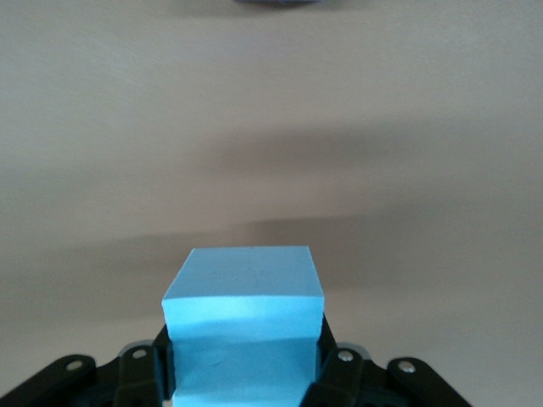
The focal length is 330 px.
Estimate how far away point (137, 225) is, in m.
0.24
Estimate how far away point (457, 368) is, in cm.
31.6
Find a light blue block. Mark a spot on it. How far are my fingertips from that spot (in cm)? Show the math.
Where the fingertips would meet: pixel (252, 324), depth: about 16.4 cm
Light blue block: pixel (243, 307), depth: about 12.2 cm
Forward = object depth - fingertip depth = 12.2 - 16.4 = -4.2 cm
Right of the fingertips: about 0.0 cm
Down from the fingertips: about -2.2 cm
Straight-line distance = sqrt(forward^2 + right^2 + down^2) = sqrt((-4.2)^2 + 0.0^2 + (-2.2)^2) = 4.7 cm
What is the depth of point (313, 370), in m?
0.13
